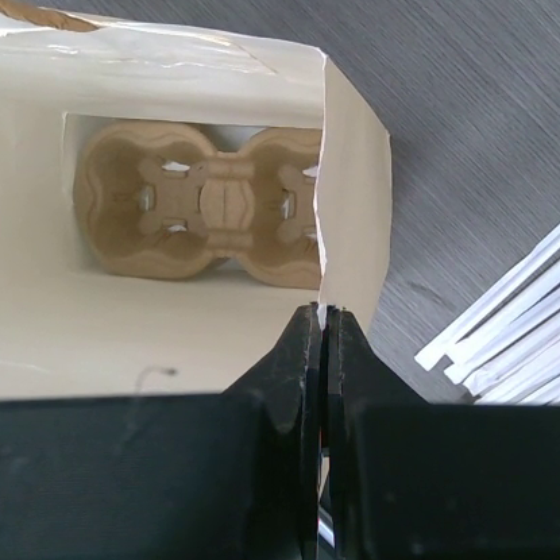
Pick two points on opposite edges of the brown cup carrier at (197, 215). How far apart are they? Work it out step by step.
True size ≈ 9.3 cm
Endpoints: (195, 274), (202, 134)
Size in pixels = √((202 - 195)² + (274 - 134)²) = 140 px
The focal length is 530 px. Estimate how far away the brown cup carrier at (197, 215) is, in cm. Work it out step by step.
Depth = focal length · true size / size in pixels = 530 · 9.3 / 140 = 35.2 cm
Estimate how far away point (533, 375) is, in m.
0.382
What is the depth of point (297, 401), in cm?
8.1
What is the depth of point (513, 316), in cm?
38.0
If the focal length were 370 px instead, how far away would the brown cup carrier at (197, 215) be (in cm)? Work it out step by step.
Depth = focal length · true size / size in pixels = 370 · 9.3 / 140 = 24.6 cm
